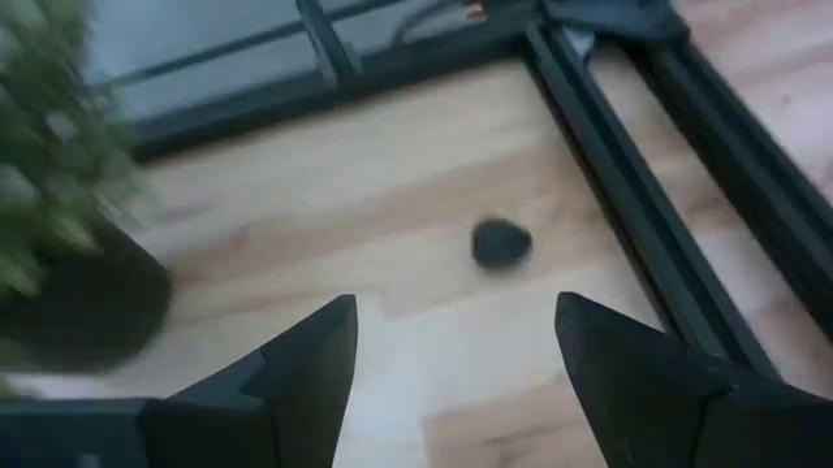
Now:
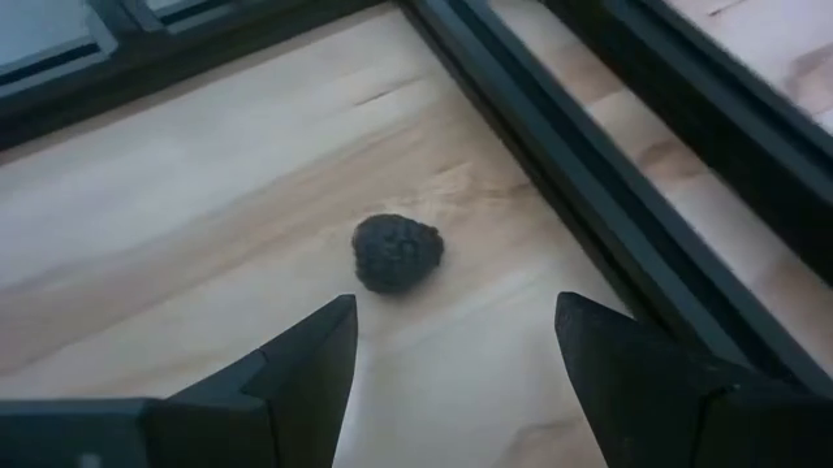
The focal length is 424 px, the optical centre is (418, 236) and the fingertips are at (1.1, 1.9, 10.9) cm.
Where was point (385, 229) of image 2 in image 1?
[494, 229]
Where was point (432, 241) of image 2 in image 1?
[525, 241]
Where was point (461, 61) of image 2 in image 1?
[565, 114]
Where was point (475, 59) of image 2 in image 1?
[574, 114]
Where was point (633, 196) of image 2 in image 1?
[670, 234]
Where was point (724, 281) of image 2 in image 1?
[723, 303]
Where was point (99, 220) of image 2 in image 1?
[304, 190]
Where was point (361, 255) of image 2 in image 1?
[475, 241]
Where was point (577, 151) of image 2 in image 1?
[636, 194]
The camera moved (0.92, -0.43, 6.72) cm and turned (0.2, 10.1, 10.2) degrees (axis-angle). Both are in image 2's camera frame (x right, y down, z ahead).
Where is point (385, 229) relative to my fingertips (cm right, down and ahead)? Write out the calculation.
Match in image 1: (494, 229)
Lens distortion: small
With the camera's turn undone = (494, 229) rotated by (-0.2, -10.1, -10.2) degrees = (417, 224)
Parallax in x = 417 - 385 = 32 px
Pixels from centre = 417 - 418 = -1 px
Depth = (focal length · move right - pixels from centre · move ahead) / parallax = (424 · 0.92 - (-1) · 6.72) / 32 = (390.08 - (-6.72)) / 32 = 396.8 / 32 = 12.4 cm
Right of the camera = (x - centre x) · depth / focal length = (385 - 418) · 12.4 / 424 = -1.0 cm
Down from the camera = (y - centre y) · depth / focal length = (229 - 236) · 12.4 / 424 = -0.2 cm
Offset = (right, down, depth) - fingertips = (-1.0, -0.2, 12.4) - (1.1, 1.9, 10.9) = (-2.1, -2.1, 1.5) cm
Between the fingers? no
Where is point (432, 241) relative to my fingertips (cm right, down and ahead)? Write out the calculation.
Match in image 1: (525, 241)
Lens distortion: small
With the camera's turn undone = (525, 241) rotated by (-0.2, -10.1, -10.2) degrees = (448, 230)
Parallax in x = 448 - 432 = 16 px
Pixels from centre = 448 - 418 = 30 px
Depth = (focal length · move right - pixels from centre · move ahead) / parallax = (424 · 0.92 - 30 · 6.72) / 16 = (390.08 - 201.6) / 16 = 188.48 / 16 = 11.8 cm
Right of the camera = (x - centre x) · depth / focal length = (432 - 418) · 11.8 / 424 = 0.4 cm
Down from the camera = (y - centre y) · depth / focal length = (241 - 236) · 11.8 / 424 = 0.1 cm
Offset = (right, down, depth) - fingertips = (0.4, 0.1, 11.8) - (1.1, 1.9, 10.9) = (-0.7, -1.8, 0.9) cm
Between the fingers? maybe
